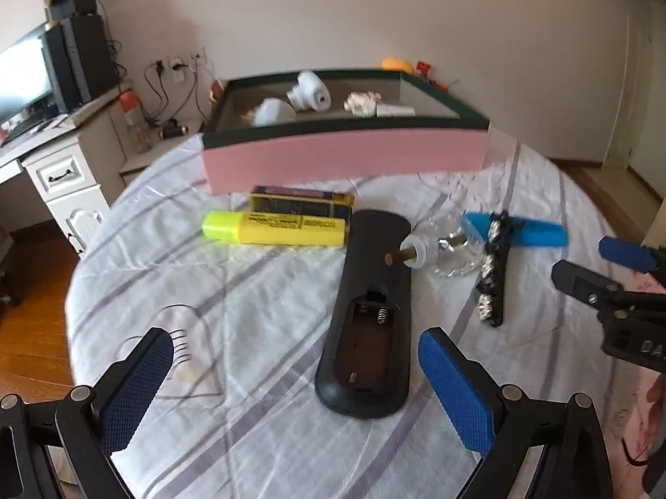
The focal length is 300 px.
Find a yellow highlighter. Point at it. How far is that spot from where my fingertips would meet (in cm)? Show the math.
Where the fingertips would meet: pixel (292, 322), depth ≈ 13.1 cm
Yellow highlighter: pixel (253, 229), depth ≈ 20.2 cm
Forward = object depth - fingertip depth = 20.2 - 13.1 = 7.1 cm
Right of the fingertips ≈ -2.7 cm
Down from the fingertips ≈ -4.6 cm
Distance = sqrt(forward^2 + right^2 + down^2) = sqrt(7.1^2 + (-2.7)^2 + (-4.6)^2) = 8.9 cm
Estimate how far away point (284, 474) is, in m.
0.10
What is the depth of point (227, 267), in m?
0.19
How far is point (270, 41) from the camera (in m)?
1.05
